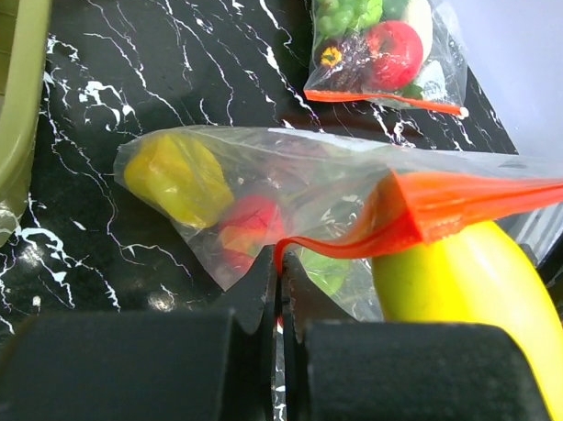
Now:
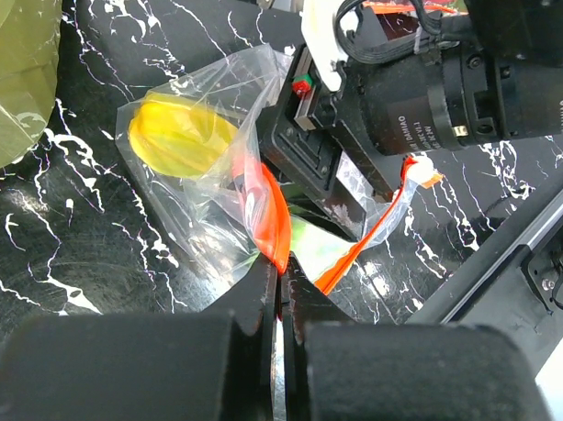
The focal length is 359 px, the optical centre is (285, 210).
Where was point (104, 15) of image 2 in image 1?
[78, 104]
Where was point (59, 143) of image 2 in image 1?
[27, 237]
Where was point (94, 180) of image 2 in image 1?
[64, 274]
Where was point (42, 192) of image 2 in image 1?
[6, 291]
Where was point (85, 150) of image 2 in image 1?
[56, 243]
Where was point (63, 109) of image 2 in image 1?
[33, 201]
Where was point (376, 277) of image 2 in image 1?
hidden
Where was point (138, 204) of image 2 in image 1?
[111, 295]
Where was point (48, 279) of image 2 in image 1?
hidden
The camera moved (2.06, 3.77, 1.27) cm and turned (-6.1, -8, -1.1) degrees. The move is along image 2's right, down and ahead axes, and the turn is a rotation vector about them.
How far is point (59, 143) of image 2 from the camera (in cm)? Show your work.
Match in image 1: (27, 237)
Lens distortion: small
Without the rotation = (27, 237) rotated by (6.1, 8, 1.1) degrees = (97, 194)
Disparity in y = 194 - 143 = 51 px
Pixels from centre = 194 - 210 = -16 px
Depth = (focal length * move down - pixels from centre * move ahead) / disparity = (359 * 3.77 - (-16) * 1.27) / 51 = (1353.43 - (-20.32)) / 51 = 1373.75 / 51 = 26.9 cm
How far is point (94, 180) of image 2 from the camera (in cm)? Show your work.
Match in image 1: (64, 274)
Lens distortion: small
Without the rotation = (64, 274) rotated by (6.1, 8, 1.1) degrees = (129, 229)
Disparity in y = 229 - 180 = 49 px
Pixels from centre = 229 - 210 = 19 px
Depth = (focal length * move down - pixels from centre * move ahead) / disparity = (359 * 3.77 - 19 * 1.27) / 49 = (1353.43 - 24.13) / 49 = 1329.3 / 49 = 27.1 cm
